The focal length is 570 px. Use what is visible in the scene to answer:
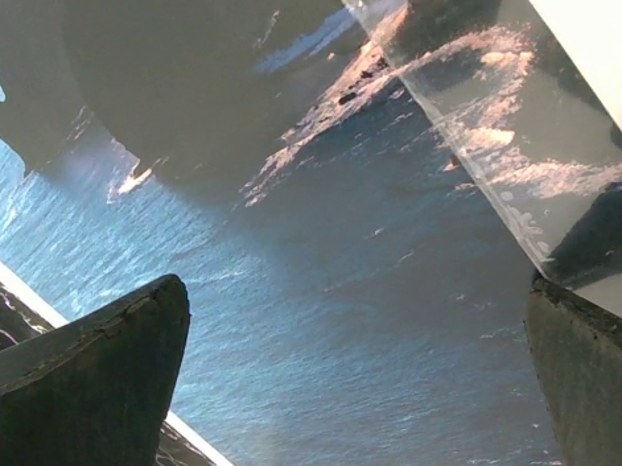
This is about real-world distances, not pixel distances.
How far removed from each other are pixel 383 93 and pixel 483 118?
0.023 meters

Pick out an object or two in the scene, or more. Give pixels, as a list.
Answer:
- clear glossy sheet (502, 148)

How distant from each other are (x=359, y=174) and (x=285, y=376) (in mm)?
116

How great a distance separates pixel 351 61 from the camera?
0.419 ft

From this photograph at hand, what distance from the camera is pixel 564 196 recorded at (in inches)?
4.87

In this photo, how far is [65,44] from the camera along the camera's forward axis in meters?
0.168

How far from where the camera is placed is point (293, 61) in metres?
0.135

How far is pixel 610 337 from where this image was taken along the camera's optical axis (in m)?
0.096

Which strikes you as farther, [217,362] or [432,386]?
[217,362]

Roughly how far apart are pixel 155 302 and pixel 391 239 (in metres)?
0.065

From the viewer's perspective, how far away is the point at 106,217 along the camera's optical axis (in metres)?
0.217

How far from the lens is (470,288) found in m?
0.155

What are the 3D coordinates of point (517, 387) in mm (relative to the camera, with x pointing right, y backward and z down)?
(64, -174, 48)

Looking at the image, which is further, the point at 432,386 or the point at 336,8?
the point at 432,386

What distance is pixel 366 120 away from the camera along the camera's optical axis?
13.6cm

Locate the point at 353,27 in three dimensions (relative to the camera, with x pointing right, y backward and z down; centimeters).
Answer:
(0.9, -12.2, -4.4)

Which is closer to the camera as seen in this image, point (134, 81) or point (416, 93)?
point (416, 93)

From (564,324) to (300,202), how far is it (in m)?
0.079
